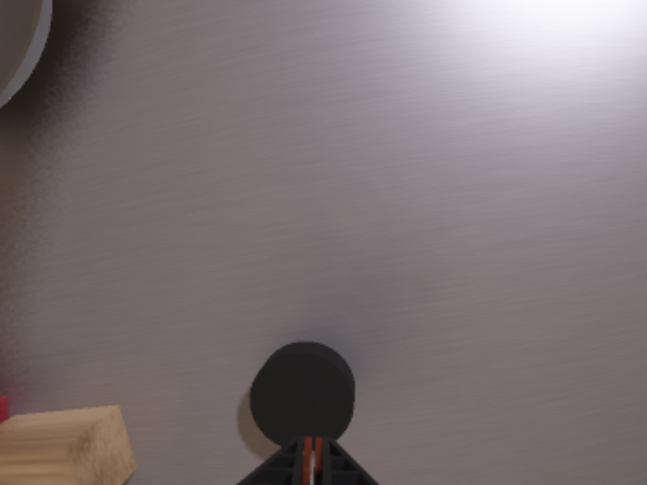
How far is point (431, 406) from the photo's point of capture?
0.202m

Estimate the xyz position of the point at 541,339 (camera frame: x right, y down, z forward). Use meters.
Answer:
(0.085, 0.036, 0.197)

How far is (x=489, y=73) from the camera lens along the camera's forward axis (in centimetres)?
19.4

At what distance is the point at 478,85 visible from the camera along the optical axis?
19.5 cm

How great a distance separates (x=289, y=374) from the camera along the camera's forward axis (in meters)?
0.188

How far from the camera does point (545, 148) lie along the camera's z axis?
0.635ft

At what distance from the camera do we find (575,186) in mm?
193

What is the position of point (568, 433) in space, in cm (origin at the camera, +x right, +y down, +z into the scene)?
(10.1, 7.6, 19.7)

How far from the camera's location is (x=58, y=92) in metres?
0.209

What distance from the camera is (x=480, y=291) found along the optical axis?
0.650 ft
